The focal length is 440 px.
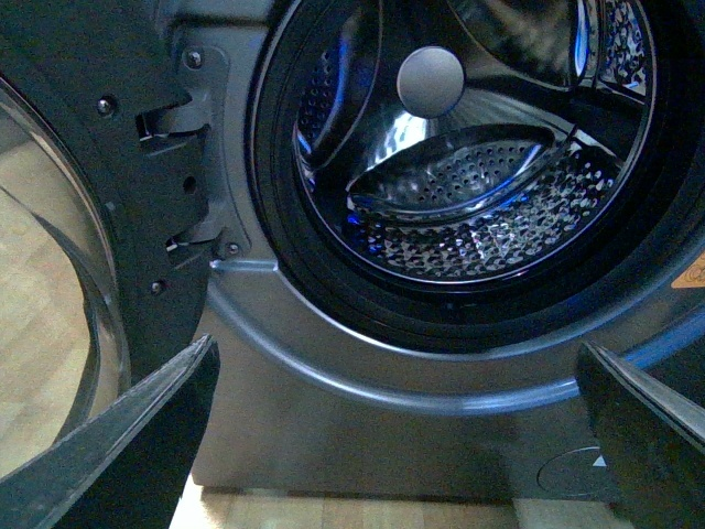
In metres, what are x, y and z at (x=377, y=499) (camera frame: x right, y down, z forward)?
(0.035, 0.323, 0.616)

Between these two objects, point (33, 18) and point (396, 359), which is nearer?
point (33, 18)

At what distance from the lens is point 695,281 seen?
1.292 feet

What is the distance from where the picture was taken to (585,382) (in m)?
0.096

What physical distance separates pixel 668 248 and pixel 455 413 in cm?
26.5

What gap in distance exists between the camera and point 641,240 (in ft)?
1.310

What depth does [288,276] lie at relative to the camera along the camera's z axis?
1.348 ft

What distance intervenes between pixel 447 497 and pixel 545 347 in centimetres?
29.6

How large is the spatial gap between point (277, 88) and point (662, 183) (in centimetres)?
34.0

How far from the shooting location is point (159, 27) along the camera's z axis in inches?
11.17

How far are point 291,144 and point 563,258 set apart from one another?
307 millimetres

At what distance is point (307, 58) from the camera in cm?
30.6

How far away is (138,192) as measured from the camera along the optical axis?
273mm

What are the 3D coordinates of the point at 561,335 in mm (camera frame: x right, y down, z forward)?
(213, 66, 445)

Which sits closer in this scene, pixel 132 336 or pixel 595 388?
pixel 595 388

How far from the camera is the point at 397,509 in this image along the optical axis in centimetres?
60.7

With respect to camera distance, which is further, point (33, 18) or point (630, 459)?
point (33, 18)
